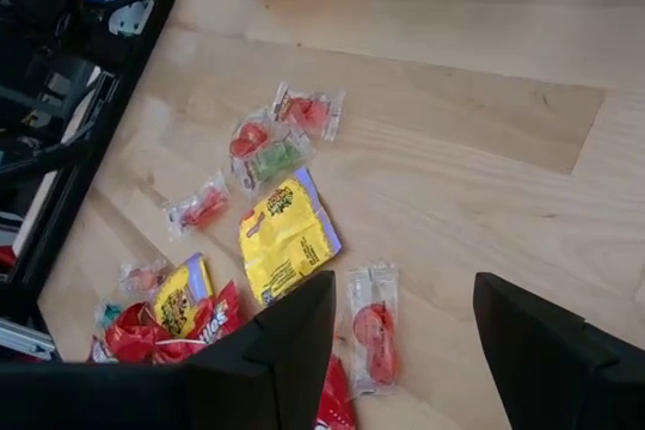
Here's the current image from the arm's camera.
Operator: How far should the fingers shift up or down, in the wrist frame, to be in line with the red candy packet at (330, 404)?
[a] down 12.6 cm [b] up 12.6 cm
Robot: a
Operator: Need the left-right offset of the red candy packet at (330, 404) wrt the fingertips.
[a] left 3.4 cm [b] right 3.4 cm
Robot: a
Operator: Tell me whether the yellow candy packet at (288, 237) sits left of the fingers.
[a] Yes [b] No
Robot: a
Operator: What advance is still needed to bring the fingertips level with the red candy packet at (330, 404)?
[a] 4.7 cm [b] 21.0 cm [c] 7.7 cm [d] 12.7 cm
Robot: c
